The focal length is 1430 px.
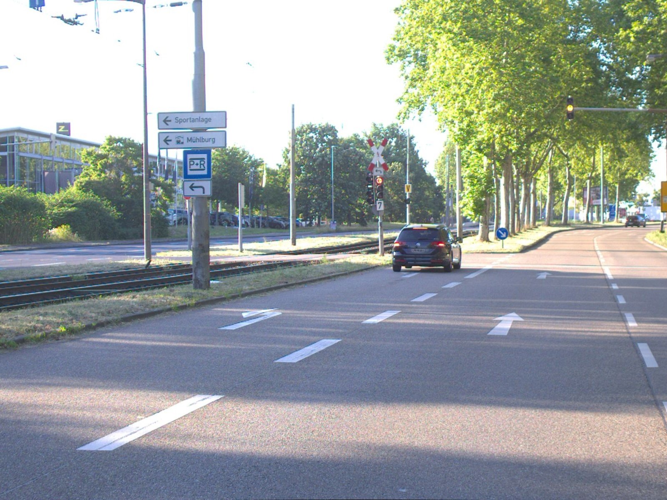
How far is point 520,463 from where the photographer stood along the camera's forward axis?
903cm

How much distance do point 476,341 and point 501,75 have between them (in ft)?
183

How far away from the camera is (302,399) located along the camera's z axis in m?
12.1

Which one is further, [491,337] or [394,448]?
[491,337]

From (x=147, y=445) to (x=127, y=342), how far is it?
7904mm

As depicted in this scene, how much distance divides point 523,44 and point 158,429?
66865 mm

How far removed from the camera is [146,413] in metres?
11.2

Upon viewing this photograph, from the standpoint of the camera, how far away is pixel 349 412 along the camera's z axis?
37.0 ft

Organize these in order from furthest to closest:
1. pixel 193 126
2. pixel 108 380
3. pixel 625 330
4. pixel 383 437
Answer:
pixel 193 126
pixel 625 330
pixel 108 380
pixel 383 437

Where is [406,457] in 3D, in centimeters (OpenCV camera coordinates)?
(48, 135, 933)

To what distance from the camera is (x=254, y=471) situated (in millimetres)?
8650

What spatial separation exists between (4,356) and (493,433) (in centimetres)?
726

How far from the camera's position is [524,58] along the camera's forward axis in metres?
77.0

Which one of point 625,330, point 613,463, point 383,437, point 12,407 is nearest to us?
point 613,463

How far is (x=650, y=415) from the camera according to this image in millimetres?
11298

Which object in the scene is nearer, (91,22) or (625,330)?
(625,330)

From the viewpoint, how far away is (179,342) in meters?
17.6

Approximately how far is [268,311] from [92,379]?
32.9 feet

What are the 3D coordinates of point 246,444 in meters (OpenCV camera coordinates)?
(-0.59, 1.31, 9.64)

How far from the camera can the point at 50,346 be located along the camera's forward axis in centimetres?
1688

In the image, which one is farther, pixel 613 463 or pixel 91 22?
pixel 91 22

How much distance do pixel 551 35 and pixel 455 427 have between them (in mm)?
66473

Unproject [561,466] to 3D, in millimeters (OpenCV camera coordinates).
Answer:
(1440, 1364, 9020)
